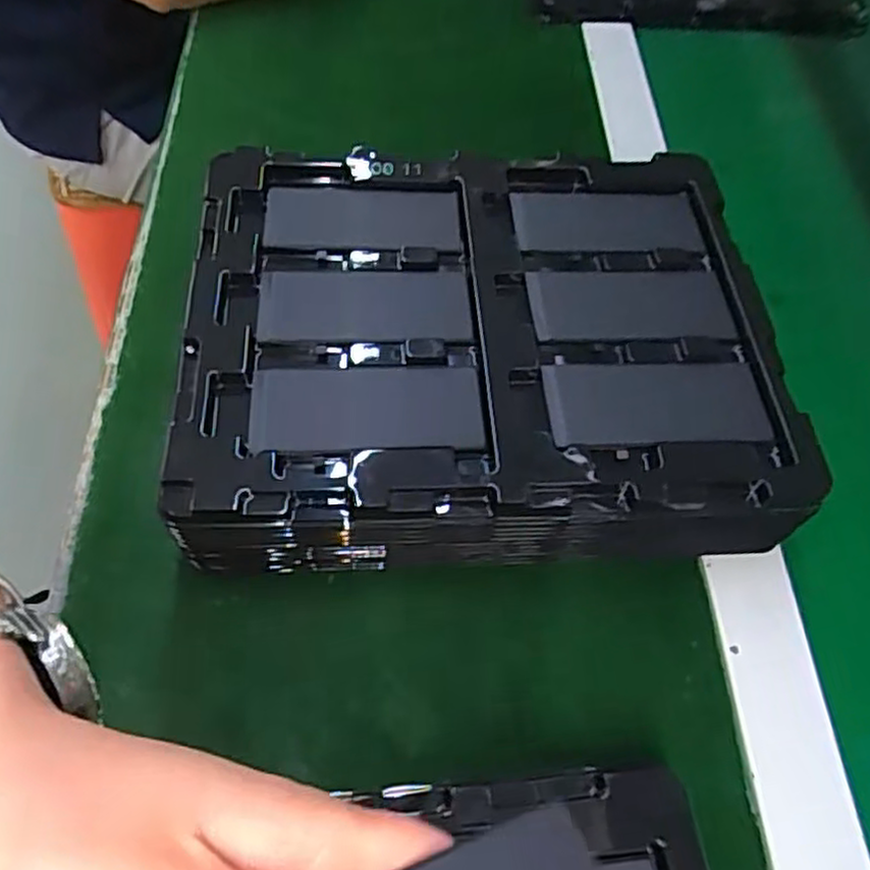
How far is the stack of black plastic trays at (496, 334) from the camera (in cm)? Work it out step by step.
Edges: (160, 474), (831, 474)
Actual size ≈ 33.5 cm
Apparent size = 831 − 160 = 671 px
Focal length ≈ 730 px
Distance = focal length × actual size / apparent size = 730 × 33.5 / 671 = 36.4 cm
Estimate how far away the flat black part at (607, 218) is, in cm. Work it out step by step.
Edges: (513, 222), (696, 222)
Actual size ≈ 9.9 cm
Apparent size = 696 − 513 = 183 px
Distance = focal length × actual size / apparent size = 730 × 9.9 / 183 = 39.5 cm
